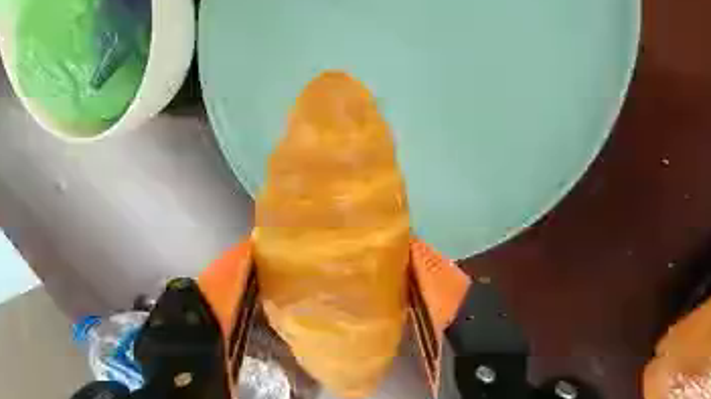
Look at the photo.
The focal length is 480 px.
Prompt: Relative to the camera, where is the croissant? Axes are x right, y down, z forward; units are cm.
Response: 0.0, 1.5, 16.1

